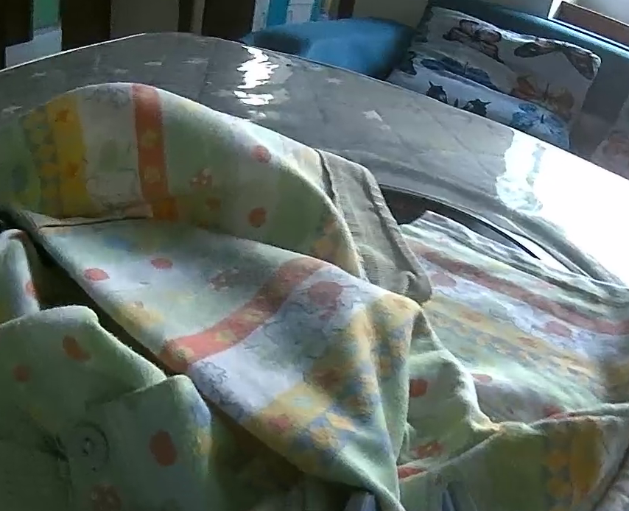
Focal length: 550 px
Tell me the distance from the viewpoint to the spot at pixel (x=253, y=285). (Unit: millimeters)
182 millimeters

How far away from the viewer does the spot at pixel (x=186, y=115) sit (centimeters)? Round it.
22 centimeters

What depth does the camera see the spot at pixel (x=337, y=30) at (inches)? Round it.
62 inches

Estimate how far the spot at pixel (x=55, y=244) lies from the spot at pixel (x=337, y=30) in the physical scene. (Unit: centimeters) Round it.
155 centimeters

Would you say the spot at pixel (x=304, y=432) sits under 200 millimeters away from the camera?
yes

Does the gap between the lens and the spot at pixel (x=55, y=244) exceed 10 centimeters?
yes

